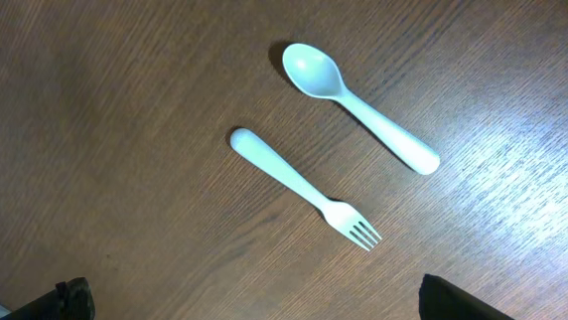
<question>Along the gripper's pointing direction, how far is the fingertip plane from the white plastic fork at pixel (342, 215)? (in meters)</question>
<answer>0.180 meters ahead.</answer>
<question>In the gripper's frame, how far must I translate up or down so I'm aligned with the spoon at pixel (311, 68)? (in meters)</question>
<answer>In gripper coordinates, the vertical correction needed to align with the spoon at pixel (311, 68) is 0.044 meters up.</answer>
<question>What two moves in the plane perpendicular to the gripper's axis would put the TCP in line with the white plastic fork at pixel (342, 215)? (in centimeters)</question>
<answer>It's 8.5 centimeters right and 8.1 centimeters down in the gripper's frame.</answer>
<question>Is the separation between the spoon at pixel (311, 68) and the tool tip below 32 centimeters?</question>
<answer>Yes</answer>
